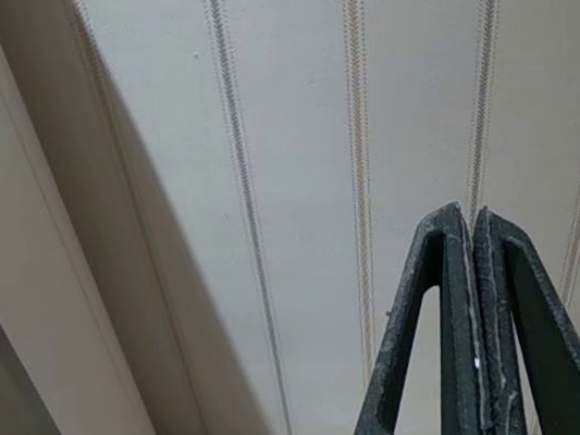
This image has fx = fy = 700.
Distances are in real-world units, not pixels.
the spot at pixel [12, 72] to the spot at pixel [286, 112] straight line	26.0 centimeters
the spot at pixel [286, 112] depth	70.9 centimeters
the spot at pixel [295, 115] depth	71.1 centimeters
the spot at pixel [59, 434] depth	73.0 centimeters
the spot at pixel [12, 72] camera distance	72.5 centimeters
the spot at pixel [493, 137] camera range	68.8 centimeters
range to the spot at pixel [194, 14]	66.4 centimeters
